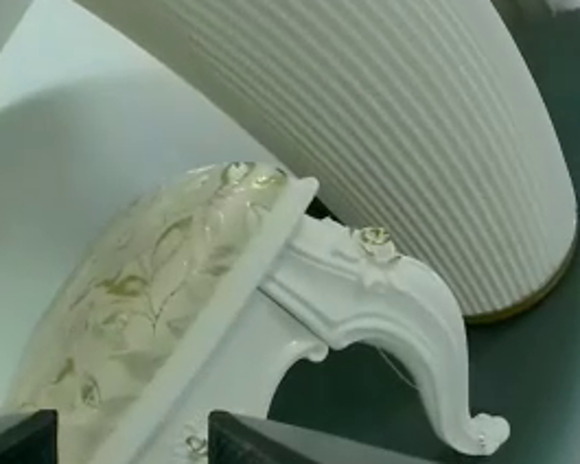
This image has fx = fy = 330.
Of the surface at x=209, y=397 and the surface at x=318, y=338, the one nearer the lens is the surface at x=209, y=397.
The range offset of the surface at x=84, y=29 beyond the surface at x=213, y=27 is twenty-two centimetres.
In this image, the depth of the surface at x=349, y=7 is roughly twenty-three centimetres.
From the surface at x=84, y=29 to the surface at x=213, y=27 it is forty-two centimetres.
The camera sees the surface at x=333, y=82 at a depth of twenty-seven centimetres.
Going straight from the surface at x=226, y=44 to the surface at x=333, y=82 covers nine centimetres.
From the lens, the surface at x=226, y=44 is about twenty-five centimetres away.
